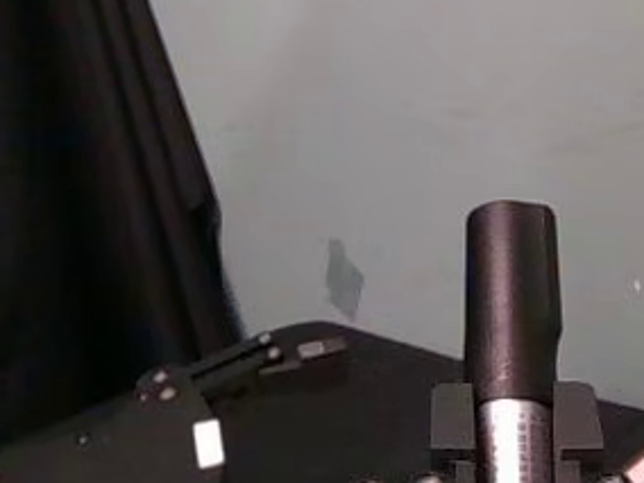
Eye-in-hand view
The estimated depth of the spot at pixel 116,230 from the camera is 90.2 cm.
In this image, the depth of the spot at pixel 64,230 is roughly 91.3 cm.
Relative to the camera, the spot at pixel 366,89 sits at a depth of 65.7 cm.
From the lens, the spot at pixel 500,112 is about 54.8 cm away.
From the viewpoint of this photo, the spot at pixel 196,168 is 91.5 cm away.
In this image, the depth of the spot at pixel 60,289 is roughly 91.4 cm.
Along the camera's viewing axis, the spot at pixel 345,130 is 69.9 cm out.
